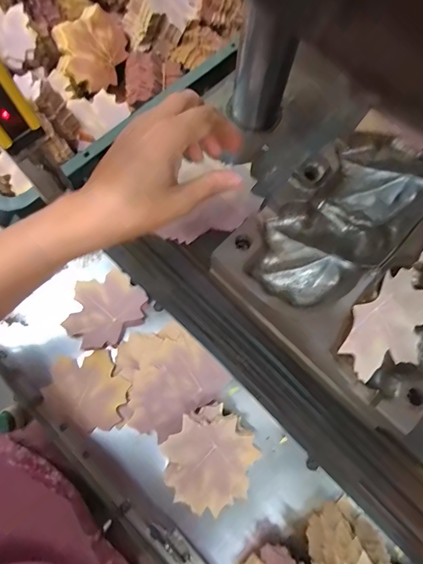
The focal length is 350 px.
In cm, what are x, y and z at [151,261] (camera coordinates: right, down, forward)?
(-6.5, -2.2, 37.7)

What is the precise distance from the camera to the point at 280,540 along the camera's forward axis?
1.198 feet

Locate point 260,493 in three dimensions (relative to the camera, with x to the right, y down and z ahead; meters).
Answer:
(0.053, 0.229, 0.377)

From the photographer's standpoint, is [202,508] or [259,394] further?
[259,394]

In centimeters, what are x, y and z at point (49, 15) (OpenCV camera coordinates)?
(-23.2, -38.2, 50.0)

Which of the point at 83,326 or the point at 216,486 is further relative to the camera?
the point at 83,326

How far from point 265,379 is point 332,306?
0.16 meters

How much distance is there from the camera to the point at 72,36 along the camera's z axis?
1.542 feet

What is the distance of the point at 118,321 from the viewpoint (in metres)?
0.41

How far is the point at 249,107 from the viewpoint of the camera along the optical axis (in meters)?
0.35

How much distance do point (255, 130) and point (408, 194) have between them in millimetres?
172

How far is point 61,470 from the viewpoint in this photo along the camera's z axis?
39.3cm

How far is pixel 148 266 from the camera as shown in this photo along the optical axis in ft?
1.24

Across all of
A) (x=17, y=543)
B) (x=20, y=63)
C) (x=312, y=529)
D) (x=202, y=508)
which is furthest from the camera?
(x=20, y=63)

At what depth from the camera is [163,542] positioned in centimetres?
36.1

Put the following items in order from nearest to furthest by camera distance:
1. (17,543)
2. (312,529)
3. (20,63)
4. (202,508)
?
(17,543) < (202,508) < (312,529) < (20,63)

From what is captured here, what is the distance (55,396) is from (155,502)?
0.519 ft

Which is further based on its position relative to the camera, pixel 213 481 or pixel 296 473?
pixel 296 473

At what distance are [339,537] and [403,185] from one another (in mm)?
332

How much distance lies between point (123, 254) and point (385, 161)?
0.876ft

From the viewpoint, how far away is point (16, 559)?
0.21 metres

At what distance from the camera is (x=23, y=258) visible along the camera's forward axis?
0.793 ft

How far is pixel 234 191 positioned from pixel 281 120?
0.323 ft
